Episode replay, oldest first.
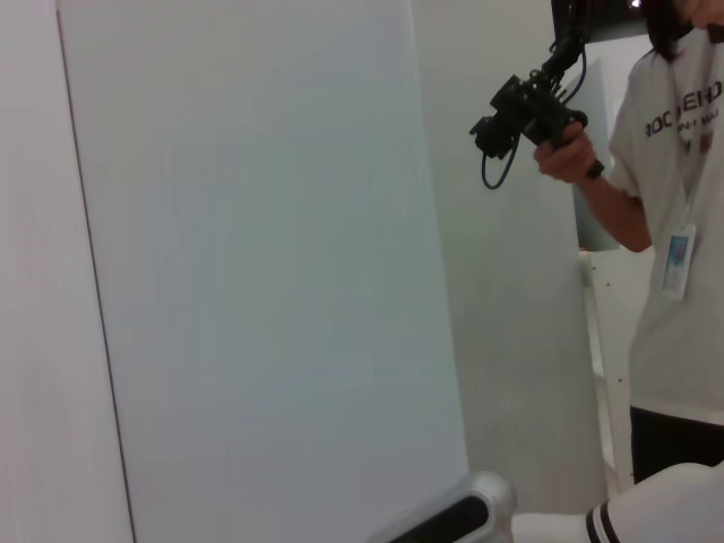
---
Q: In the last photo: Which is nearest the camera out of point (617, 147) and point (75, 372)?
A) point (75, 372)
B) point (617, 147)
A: A)
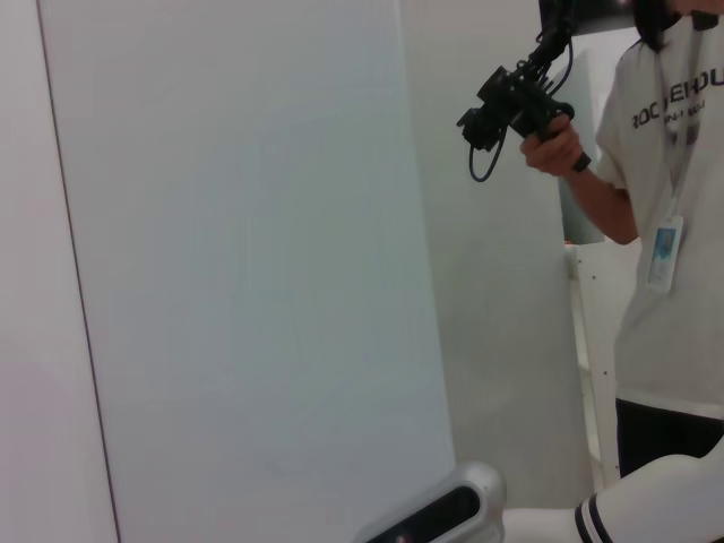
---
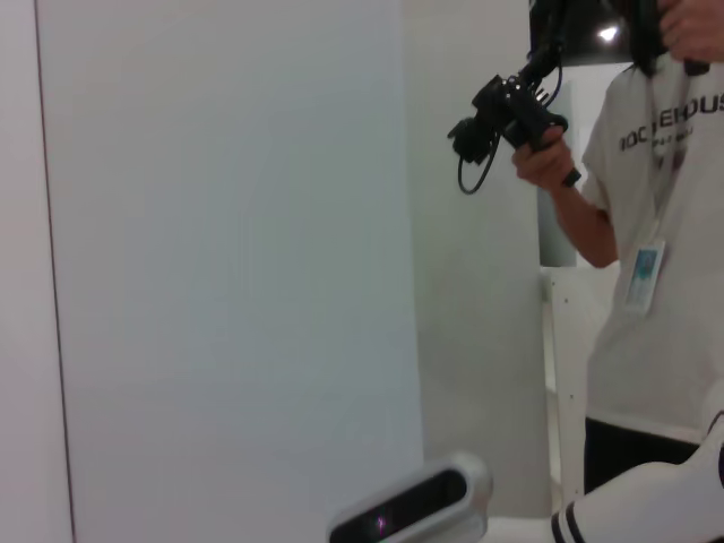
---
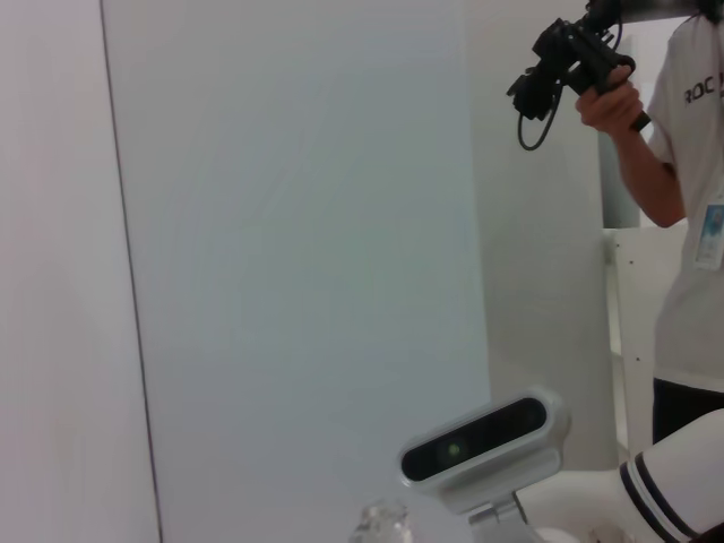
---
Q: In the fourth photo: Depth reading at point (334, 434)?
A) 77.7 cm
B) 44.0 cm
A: A)
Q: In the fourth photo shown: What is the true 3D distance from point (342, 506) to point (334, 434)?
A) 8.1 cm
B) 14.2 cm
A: A)
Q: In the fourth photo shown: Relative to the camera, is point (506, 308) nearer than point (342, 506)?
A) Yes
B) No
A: B)
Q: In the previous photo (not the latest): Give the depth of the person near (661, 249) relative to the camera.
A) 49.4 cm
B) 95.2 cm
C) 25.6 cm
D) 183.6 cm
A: B)
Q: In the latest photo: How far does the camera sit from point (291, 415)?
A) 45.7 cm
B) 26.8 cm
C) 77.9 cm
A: C)
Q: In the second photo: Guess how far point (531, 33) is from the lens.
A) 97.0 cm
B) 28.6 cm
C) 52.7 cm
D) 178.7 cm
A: D)
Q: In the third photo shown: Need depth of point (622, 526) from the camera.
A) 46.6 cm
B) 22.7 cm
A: A)
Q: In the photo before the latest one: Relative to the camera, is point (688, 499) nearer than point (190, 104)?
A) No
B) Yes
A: B)
